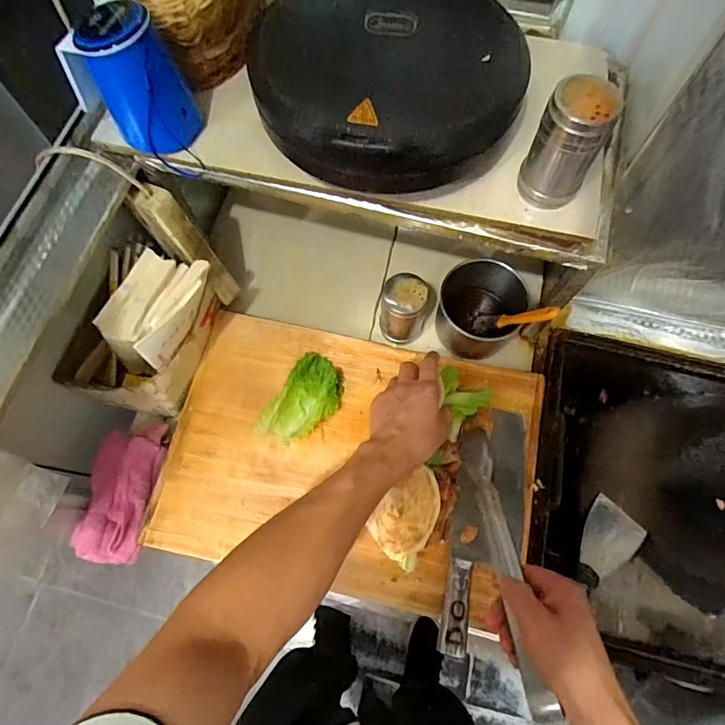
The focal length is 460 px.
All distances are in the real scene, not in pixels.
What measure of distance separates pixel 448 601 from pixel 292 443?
0.913 ft

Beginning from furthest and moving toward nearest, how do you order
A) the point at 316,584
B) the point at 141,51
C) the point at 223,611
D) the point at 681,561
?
the point at 681,561 → the point at 141,51 → the point at 316,584 → the point at 223,611

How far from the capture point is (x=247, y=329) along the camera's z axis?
686 millimetres

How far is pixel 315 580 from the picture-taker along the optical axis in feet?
1.246

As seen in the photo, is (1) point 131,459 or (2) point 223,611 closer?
(2) point 223,611

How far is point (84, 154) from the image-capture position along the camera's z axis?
1.713ft

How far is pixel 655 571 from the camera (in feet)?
1.933

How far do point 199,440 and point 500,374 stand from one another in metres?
0.430

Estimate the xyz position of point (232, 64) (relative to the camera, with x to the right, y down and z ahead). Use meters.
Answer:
(-0.153, -0.351, 0.561)

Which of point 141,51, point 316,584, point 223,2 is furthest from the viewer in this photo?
point 223,2

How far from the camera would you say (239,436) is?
62.9 cm

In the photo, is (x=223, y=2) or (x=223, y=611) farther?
(x=223, y=2)

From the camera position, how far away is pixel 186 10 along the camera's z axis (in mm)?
475

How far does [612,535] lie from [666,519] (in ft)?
0.279

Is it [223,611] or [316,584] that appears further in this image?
[316,584]

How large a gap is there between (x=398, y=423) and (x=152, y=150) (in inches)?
15.87

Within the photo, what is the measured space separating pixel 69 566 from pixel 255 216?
1.173 m

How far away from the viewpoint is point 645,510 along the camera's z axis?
24.32 inches

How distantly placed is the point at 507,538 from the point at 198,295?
44.9cm

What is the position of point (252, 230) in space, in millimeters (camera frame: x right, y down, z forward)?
(-181, -217, 777)

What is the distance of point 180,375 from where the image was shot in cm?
63.4

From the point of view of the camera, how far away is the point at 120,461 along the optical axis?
2.023 feet

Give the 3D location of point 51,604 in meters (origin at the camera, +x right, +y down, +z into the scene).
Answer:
(-0.889, 0.695, 1.354)
